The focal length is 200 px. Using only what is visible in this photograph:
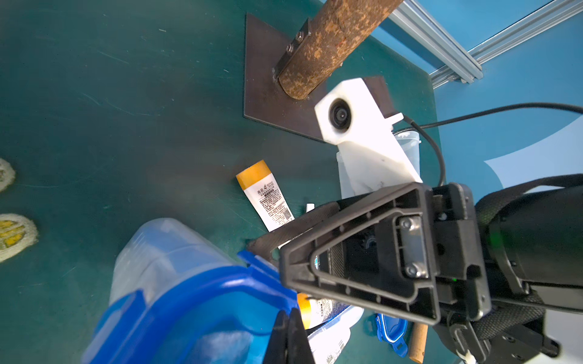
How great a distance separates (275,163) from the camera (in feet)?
0.884

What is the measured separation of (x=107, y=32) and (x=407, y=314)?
12.25 inches

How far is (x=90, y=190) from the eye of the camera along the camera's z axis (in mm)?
172

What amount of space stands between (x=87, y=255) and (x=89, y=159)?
0.075m

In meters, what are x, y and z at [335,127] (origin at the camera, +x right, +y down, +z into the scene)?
(0.032, -0.044, 0.136)

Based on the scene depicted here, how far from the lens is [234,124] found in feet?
0.804

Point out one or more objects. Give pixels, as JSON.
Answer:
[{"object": "blue clip lid", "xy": [202, 303]}]

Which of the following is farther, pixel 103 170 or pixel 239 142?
pixel 239 142

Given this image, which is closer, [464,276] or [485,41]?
[464,276]

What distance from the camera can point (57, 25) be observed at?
17.2 cm

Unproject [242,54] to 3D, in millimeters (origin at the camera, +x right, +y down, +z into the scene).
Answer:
(-57, -172, 260)

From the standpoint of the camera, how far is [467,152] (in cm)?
54.0

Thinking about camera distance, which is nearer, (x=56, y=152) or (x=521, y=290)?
(x=521, y=290)

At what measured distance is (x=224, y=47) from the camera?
0.813 ft

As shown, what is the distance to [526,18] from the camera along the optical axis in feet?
1.450

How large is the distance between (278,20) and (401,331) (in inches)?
20.37

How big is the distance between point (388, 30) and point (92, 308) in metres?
0.623

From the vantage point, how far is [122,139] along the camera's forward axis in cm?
18.7
